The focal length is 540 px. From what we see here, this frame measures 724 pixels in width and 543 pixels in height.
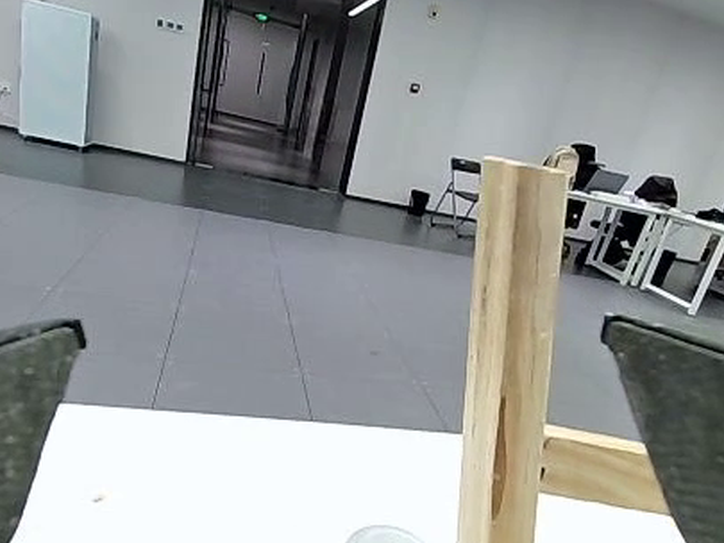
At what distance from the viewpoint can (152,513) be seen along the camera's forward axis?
32.6 centimetres

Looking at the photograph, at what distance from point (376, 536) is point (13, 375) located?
31.4cm

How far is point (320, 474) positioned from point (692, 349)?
14.07 inches

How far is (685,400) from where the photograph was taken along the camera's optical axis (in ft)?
0.248

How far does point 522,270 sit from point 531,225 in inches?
0.63

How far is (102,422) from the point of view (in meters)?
0.395

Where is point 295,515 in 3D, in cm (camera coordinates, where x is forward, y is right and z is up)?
(34.9, -4.4, -16.3)

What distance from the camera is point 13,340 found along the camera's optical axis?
0.082 m

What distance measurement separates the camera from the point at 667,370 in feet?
0.260

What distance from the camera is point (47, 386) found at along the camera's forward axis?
8.9 cm

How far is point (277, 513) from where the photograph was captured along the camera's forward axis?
347mm

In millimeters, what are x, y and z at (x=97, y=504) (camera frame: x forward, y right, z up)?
(323, -160, -142)

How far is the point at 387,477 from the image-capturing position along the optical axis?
40.3 cm

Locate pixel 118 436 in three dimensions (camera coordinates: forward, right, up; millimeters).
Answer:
(384, -174, -119)

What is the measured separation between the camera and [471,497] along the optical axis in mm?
217
